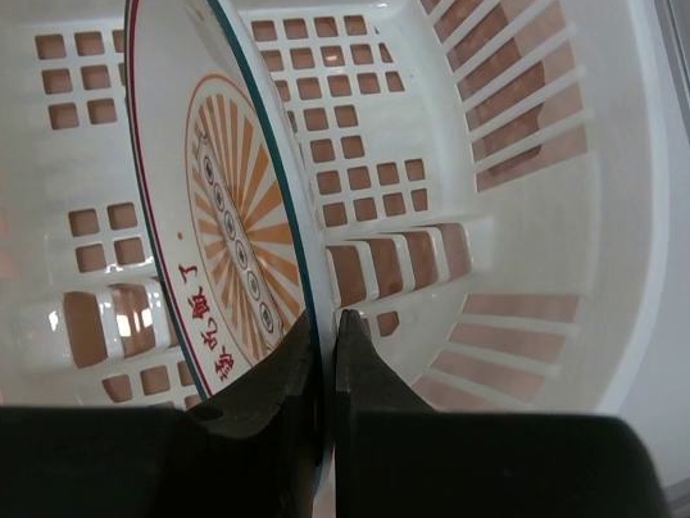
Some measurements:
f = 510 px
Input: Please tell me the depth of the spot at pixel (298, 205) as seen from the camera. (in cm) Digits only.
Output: 11.2
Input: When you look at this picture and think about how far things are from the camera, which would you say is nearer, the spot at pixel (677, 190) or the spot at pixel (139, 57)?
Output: spot at pixel (139, 57)
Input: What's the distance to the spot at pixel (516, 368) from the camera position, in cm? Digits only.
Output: 25.4
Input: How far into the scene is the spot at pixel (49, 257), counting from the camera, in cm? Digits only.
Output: 28.8
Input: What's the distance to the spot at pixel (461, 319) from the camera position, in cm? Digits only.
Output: 32.6
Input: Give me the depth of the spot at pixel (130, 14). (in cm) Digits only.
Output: 19.2
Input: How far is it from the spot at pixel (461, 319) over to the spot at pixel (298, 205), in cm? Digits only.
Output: 23.5
